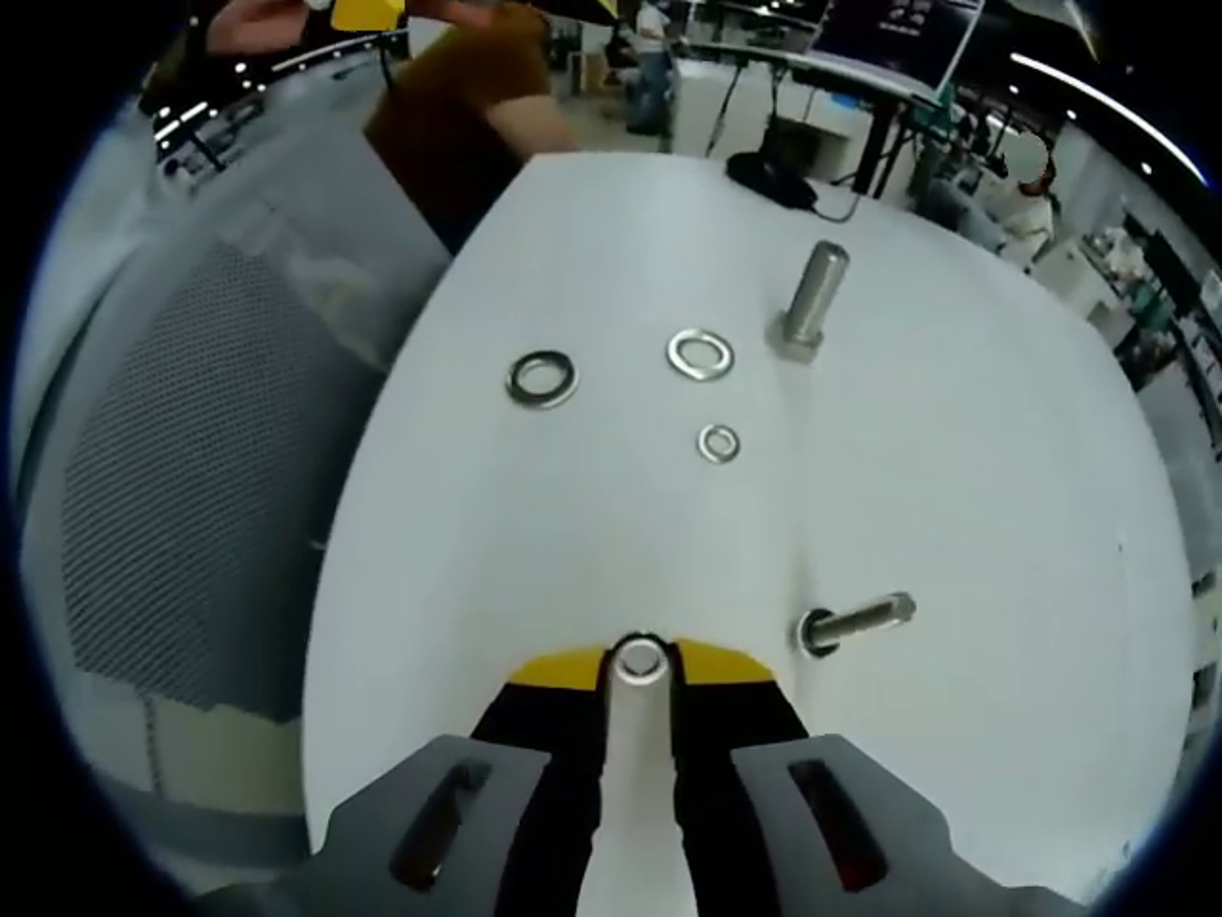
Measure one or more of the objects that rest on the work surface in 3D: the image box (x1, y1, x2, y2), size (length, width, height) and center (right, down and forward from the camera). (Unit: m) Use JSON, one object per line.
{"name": "silver metal bolt", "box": [796, 592, 916, 657], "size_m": [0.017, 0.013, 0.059], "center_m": [0.074, 0.055, 0.107]}

